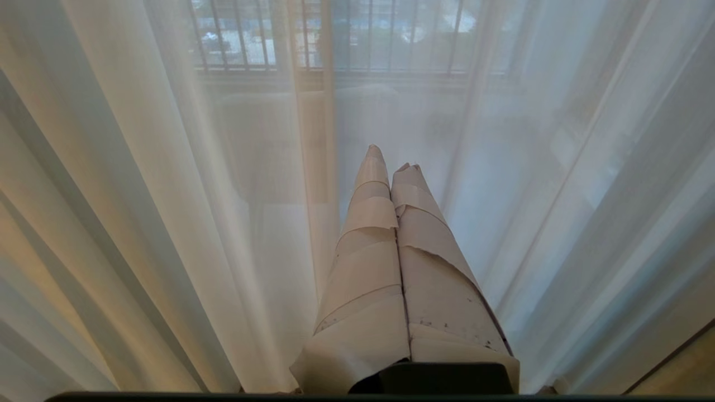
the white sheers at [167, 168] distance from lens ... 0.538 m
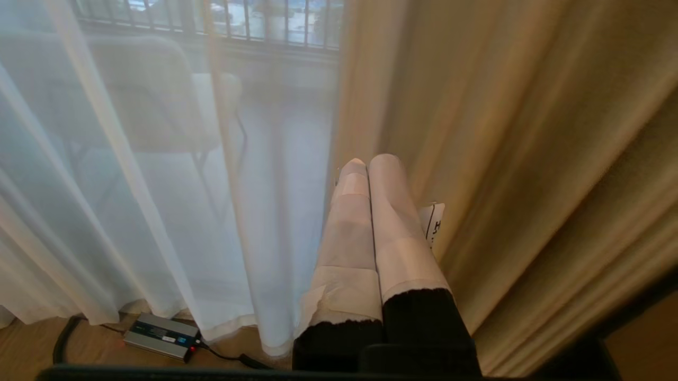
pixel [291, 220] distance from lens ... 0.701 m
